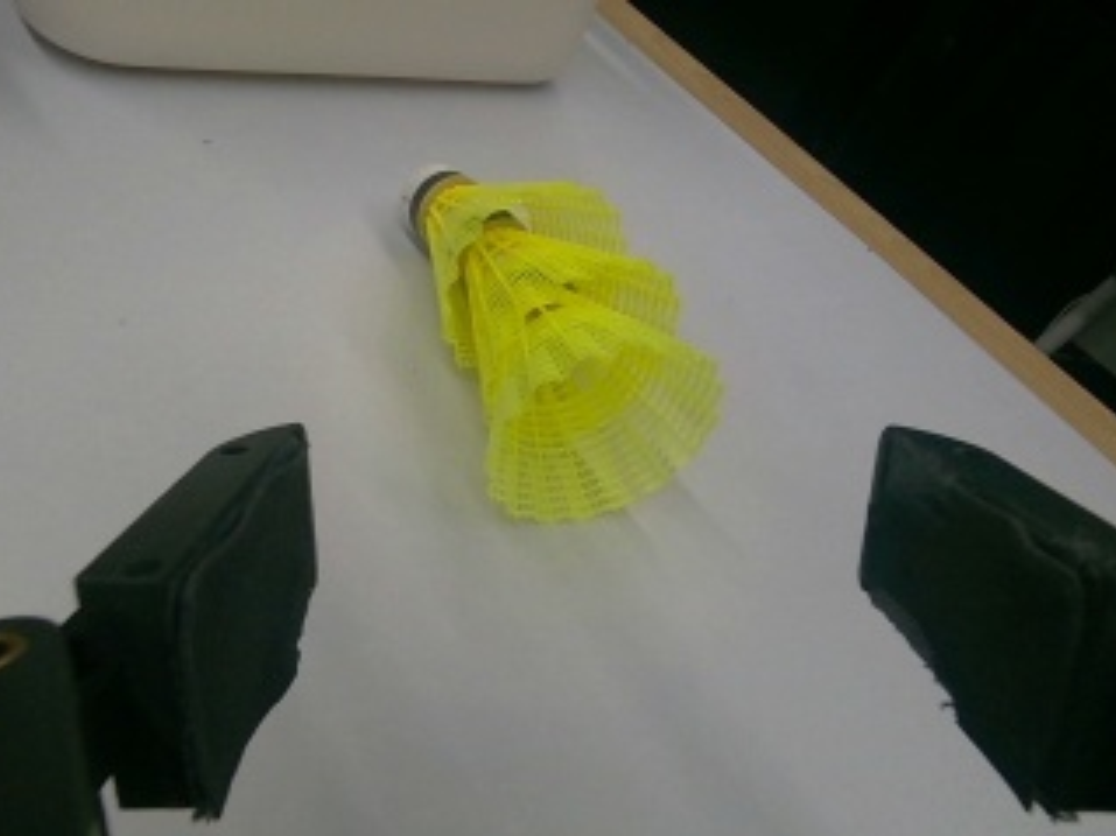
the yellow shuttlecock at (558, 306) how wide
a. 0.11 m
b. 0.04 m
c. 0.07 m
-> c. 0.07 m
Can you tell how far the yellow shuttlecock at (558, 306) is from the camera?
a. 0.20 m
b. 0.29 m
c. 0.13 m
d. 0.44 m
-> a. 0.20 m
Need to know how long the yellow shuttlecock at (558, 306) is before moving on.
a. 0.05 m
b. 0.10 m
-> b. 0.10 m
